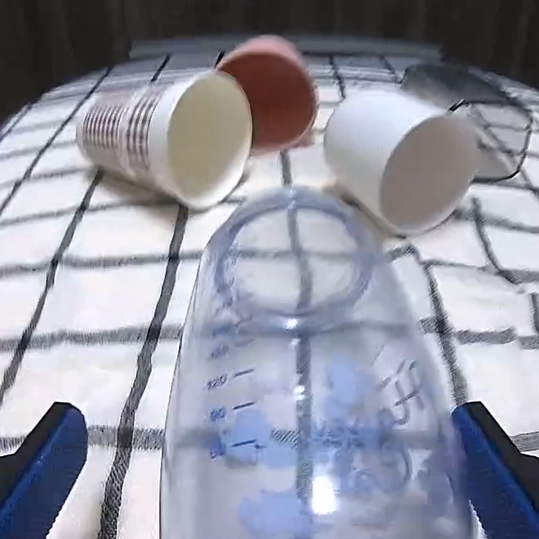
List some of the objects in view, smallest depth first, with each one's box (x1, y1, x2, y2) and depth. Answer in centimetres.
- white cup: [324, 90, 480, 234]; 21.1 cm
- white cup: [77, 71, 252, 209]; 23.5 cm
- pink cup: [218, 35, 317, 154]; 28.1 cm

